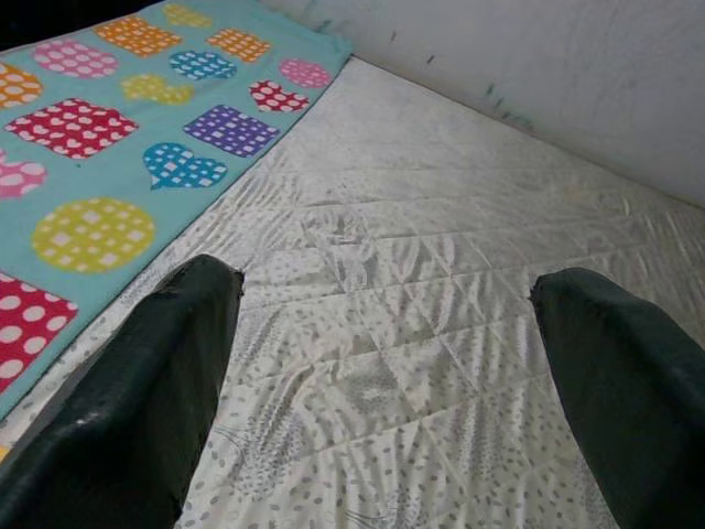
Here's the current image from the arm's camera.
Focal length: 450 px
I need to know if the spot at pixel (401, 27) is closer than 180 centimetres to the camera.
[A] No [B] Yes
B
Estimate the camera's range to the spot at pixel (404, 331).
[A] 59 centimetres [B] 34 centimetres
A
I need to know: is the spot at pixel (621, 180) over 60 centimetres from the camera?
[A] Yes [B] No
A
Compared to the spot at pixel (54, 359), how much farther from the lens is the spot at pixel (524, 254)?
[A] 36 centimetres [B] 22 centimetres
A
